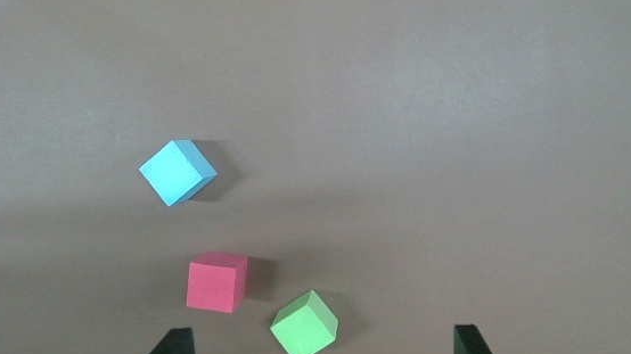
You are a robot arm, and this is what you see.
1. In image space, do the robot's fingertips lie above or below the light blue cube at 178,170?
In the shot, the robot's fingertips are below the light blue cube at 178,170.
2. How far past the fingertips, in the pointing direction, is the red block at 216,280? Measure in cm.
Close to 38.6 cm.
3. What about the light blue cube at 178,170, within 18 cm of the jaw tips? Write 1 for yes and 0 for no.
0
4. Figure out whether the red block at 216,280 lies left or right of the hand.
I'm going with left.
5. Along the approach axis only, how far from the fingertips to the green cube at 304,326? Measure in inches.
Approximately 14.7 in.
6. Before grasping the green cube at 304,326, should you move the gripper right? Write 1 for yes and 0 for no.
0
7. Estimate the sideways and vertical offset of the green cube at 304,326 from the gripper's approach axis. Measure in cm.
Shift 4.9 cm to the left and 18.0 cm down.
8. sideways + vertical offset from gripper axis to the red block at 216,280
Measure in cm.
Aligning the claw with the red block at 216,280 in the gripper's own frame takes 16.1 cm to the left and 12.5 cm down.
